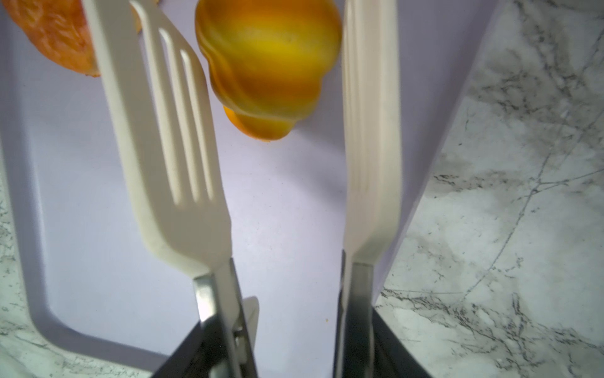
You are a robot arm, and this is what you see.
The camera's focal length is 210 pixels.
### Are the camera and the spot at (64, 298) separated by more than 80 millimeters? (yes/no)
Yes.

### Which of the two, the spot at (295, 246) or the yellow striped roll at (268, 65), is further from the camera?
It's the spot at (295, 246).

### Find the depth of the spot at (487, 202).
The spot at (487, 202) sits about 143 millimeters away.

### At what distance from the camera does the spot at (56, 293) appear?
Around 185 millimeters.

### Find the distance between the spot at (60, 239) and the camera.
I'd estimate 169 millimeters.

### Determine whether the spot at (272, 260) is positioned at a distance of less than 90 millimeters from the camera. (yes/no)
No.

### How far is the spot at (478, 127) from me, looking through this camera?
Depth: 131 millimeters.

